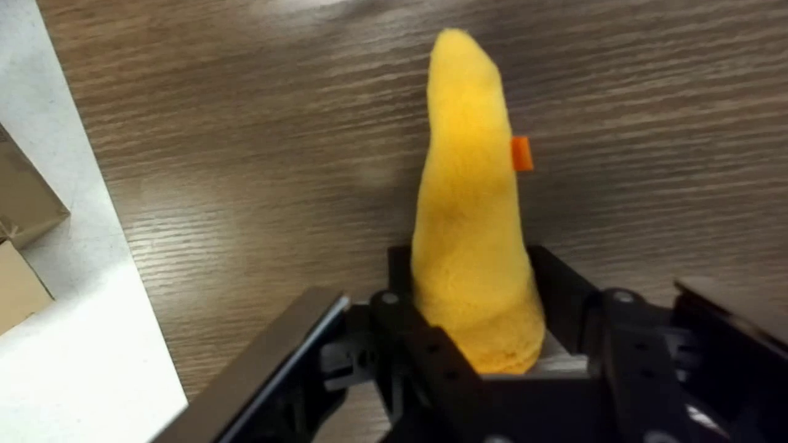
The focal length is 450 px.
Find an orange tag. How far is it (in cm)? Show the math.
Pixel: (522, 154)
Edge pixels: (520, 136), (524, 172)
Span in pixels = sqrt((524 - 520)^2 + (172 - 136)^2) = 36 px
Actual span ≈ 1.2 cm
Depth = focal length * actual span / span in pixels = 450 * 1.2 / 36 = 15.0 cm
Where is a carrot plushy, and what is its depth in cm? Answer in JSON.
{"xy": [468, 184], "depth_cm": 14.0}
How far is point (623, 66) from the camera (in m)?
0.15
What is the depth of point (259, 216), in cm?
18.5
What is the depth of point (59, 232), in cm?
105.4
